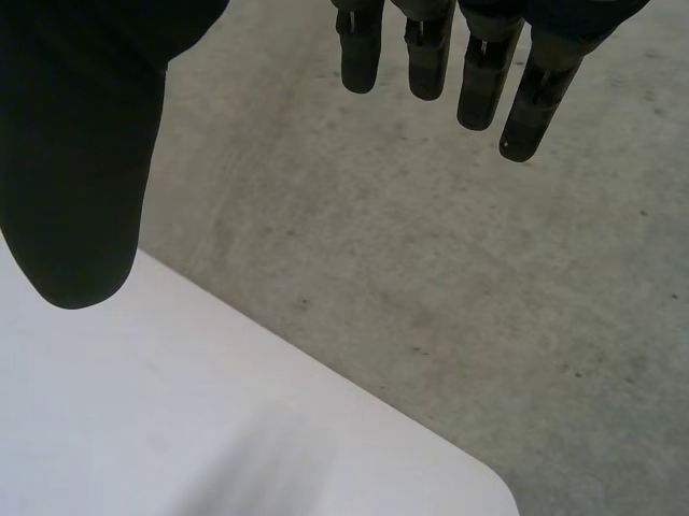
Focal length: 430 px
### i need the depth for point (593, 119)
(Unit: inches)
Maybe 23.9 in.

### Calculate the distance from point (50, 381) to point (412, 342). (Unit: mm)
It's about 495 mm.

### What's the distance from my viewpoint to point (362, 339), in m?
The depth is 0.712 m.

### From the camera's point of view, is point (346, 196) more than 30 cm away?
Yes.

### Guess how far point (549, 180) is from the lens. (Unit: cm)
It's about 62.8 cm away.

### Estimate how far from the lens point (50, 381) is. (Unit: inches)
Around 16.4 in.

